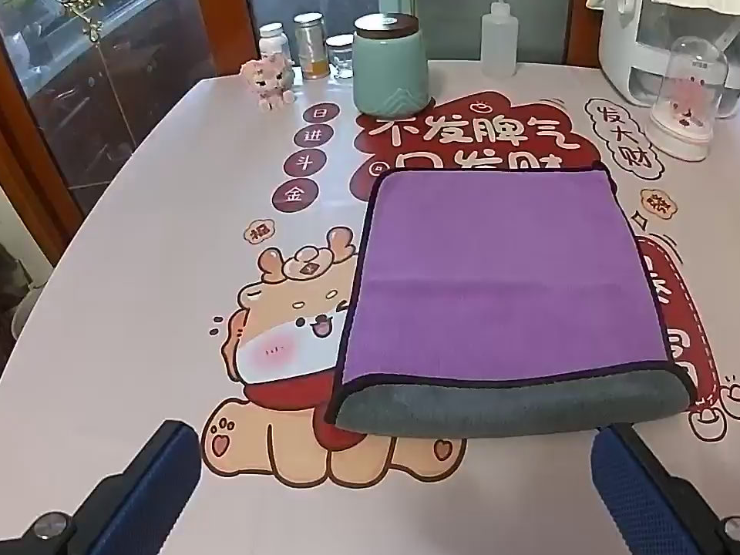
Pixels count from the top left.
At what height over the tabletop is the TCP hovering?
0.216m
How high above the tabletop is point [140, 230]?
0.000m
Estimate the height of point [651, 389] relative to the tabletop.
0.023m
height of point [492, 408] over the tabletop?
0.015m
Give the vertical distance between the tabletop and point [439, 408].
0.016m
